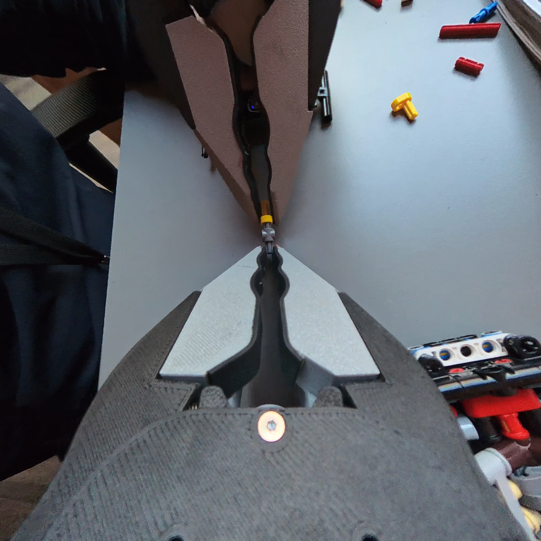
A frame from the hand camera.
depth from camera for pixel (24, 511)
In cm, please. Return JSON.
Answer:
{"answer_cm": 92.5}
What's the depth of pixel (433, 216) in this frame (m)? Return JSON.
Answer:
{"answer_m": 0.128}
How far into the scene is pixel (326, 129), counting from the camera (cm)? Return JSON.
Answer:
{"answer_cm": 16.3}
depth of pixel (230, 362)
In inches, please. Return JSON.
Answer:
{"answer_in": 2.6}
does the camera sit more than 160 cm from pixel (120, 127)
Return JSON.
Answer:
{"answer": false}
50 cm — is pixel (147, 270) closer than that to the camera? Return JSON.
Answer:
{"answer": true}
